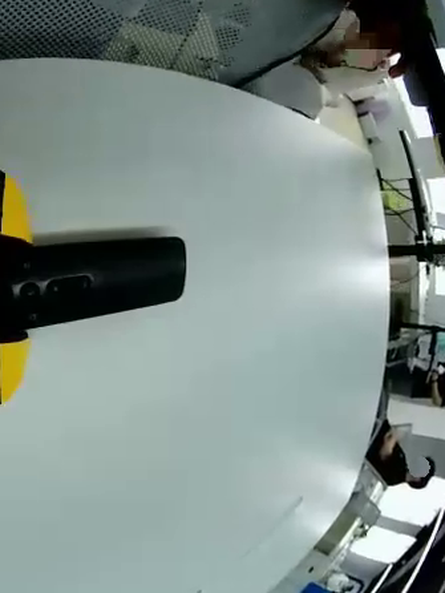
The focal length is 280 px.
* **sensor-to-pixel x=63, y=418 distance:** 12.3 cm
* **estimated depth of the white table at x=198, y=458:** 19.6 cm
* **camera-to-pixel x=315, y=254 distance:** 30.2 cm
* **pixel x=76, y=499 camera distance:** 12.6 cm
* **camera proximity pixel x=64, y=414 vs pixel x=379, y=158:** pixel x=64, y=414
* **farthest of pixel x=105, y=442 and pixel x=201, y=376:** pixel x=201, y=376
